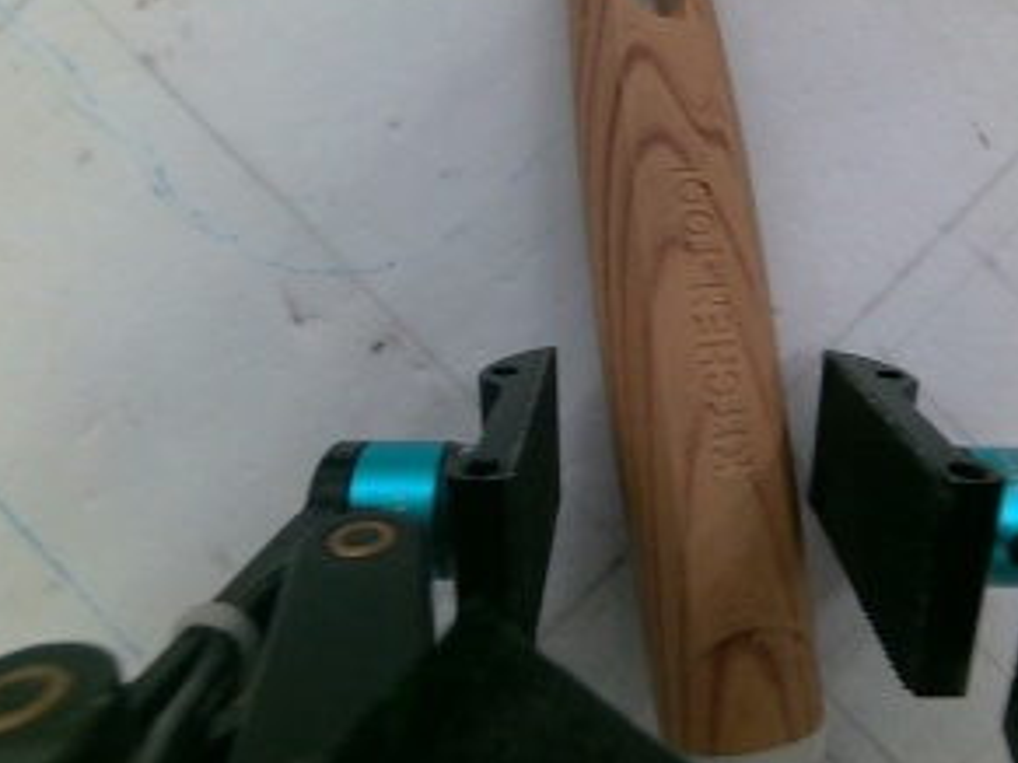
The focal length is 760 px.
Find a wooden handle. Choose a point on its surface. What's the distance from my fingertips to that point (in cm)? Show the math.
Where the fingertips would meet: pixel (680, 425), depth ≈ 11.4 cm
Wooden handle: pixel (669, 208), depth ≈ 9.5 cm
Ahead = object depth - fingertip depth = 9.5 - 11.4 = -1.9 cm
Right of the fingertips ≈ -0.3 cm
Down from the fingertips ≈ -2.8 cm
Straight-line distance = sqrt(ahead^2 + right^2 + down^2) = sqrt((-1.9)^2 + (-0.3)^2 + (-2.8)^2) = 3.4 cm
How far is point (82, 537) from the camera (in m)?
0.114
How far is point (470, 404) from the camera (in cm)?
11.1
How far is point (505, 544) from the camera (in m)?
0.064
